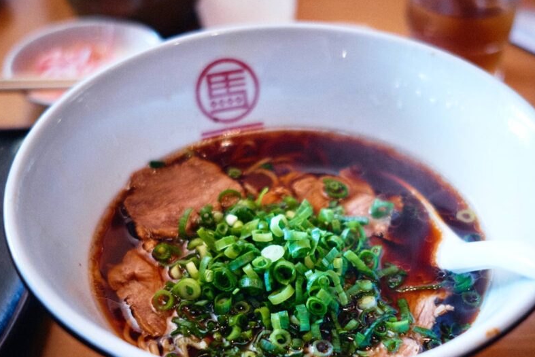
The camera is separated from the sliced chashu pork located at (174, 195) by 12.2 inches.
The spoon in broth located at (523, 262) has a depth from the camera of 8.4 inches.
